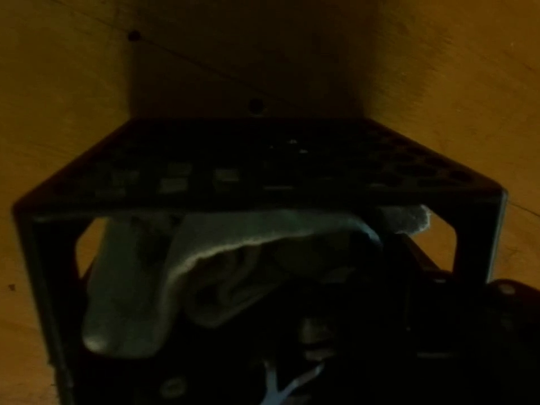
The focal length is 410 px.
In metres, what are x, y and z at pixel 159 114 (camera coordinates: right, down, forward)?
(-0.060, -0.048, 0.231)

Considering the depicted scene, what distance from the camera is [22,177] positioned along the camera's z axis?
0.778ft

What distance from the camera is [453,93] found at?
239 millimetres

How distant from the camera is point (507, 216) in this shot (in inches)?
10.78

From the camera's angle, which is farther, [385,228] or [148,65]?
[148,65]

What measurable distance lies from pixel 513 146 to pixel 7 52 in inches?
11.45

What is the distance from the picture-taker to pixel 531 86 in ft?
0.791

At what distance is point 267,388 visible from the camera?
0.101m

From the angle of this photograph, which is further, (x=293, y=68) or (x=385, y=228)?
(x=293, y=68)

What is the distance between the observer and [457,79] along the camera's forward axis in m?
0.236

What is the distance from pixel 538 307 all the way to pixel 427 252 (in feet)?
0.582

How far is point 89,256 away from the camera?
0.840 ft

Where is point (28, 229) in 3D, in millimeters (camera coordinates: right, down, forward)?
(-60, 7, 109)

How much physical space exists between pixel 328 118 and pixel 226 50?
0.067 m

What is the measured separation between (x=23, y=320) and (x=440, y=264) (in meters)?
0.274

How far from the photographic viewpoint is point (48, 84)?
0.222 meters

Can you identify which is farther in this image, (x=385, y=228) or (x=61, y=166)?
(x=61, y=166)
